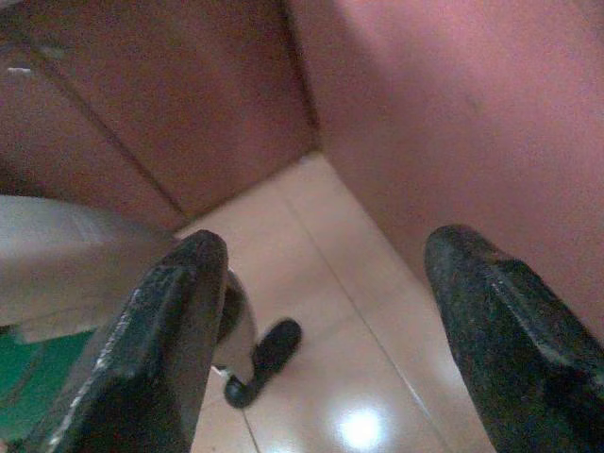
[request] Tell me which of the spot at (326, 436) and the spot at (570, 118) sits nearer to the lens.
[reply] spot at (570, 118)
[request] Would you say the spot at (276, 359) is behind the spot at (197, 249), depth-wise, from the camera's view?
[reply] Yes
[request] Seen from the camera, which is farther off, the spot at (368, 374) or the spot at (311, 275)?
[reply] spot at (311, 275)
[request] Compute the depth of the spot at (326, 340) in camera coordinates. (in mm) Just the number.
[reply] 779
